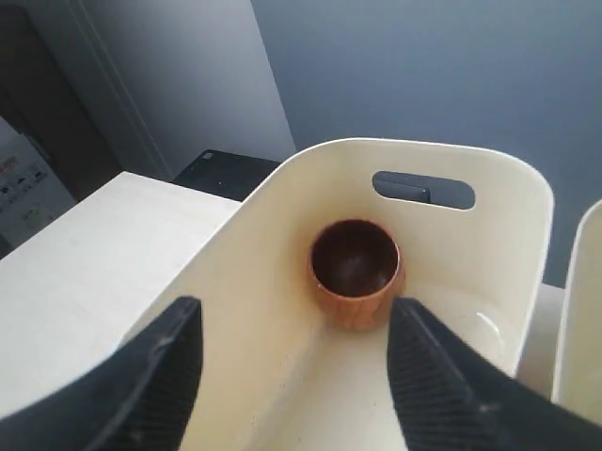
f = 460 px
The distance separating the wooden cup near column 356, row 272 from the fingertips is 27.0 cm.
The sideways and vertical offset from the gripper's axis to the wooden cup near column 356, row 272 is 5.1 cm right and 11.5 cm down.
